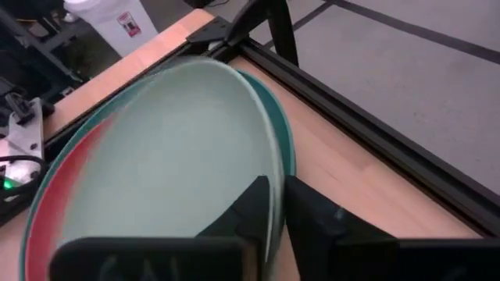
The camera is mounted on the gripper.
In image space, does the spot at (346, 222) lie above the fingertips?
No.
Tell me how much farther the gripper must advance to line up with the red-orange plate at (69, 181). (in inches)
About 4.9 inches, forward only.
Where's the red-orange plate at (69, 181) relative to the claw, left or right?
The red-orange plate at (69, 181)? left.
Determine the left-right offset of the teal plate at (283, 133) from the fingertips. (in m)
0.014 metres to the right.
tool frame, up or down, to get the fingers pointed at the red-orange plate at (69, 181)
Go down.
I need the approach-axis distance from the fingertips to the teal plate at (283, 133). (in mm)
Approx. 85 millimetres.
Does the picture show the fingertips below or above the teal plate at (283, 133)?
In the picture, the fingertips are below the teal plate at (283, 133).
